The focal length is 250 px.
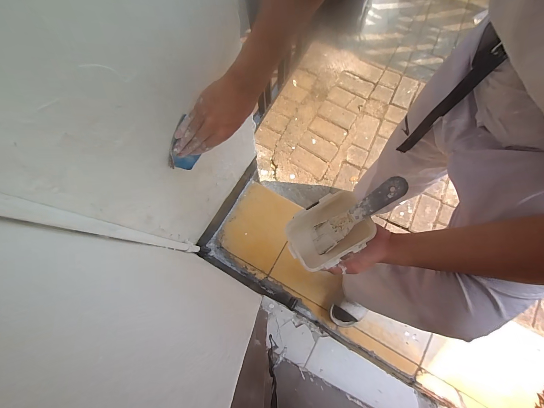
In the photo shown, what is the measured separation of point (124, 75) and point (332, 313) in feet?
2.81

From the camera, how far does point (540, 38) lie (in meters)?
0.20

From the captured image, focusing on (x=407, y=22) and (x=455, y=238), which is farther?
(x=407, y=22)

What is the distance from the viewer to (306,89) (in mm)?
1401

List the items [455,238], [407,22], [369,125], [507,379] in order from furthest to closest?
[407,22], [369,125], [507,379], [455,238]

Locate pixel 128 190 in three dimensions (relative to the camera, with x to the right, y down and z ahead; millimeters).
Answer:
(-229, -21, 394)

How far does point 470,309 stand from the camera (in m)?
0.37

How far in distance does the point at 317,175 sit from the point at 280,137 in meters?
0.29

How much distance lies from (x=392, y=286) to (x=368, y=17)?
62.07 inches

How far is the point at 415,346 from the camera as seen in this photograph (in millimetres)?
841

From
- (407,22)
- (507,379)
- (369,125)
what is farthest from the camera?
(407,22)

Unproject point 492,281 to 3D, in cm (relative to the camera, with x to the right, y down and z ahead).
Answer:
(32.5, 11.4, 36.3)

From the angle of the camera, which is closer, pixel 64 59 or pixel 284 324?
pixel 64 59

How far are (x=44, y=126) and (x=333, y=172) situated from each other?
1190 millimetres

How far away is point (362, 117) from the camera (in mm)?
1341

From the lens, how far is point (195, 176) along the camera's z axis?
0.57 meters

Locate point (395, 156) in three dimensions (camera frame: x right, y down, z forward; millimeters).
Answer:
(351, -136, 701)

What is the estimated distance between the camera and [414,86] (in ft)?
4.37

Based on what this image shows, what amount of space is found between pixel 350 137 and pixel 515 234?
1.07 metres

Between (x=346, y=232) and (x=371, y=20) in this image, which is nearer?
(x=346, y=232)

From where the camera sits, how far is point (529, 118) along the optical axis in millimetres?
350

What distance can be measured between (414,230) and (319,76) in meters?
0.97

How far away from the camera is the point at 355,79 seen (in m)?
1.37
